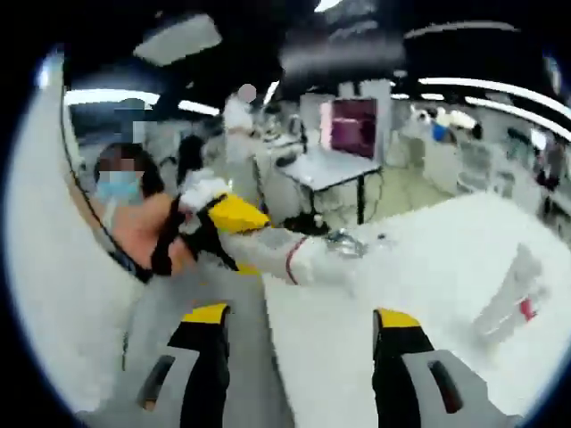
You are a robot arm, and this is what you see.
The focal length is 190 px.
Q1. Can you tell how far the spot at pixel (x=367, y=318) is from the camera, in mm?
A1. 276

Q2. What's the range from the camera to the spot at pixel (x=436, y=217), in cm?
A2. 36.2

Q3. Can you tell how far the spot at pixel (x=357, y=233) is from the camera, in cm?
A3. 47.0

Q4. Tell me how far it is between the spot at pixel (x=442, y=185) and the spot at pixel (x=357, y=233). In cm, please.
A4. 179.2

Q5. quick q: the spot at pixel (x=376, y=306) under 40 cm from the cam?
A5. Yes.

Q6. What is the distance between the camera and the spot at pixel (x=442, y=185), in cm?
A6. 154.1

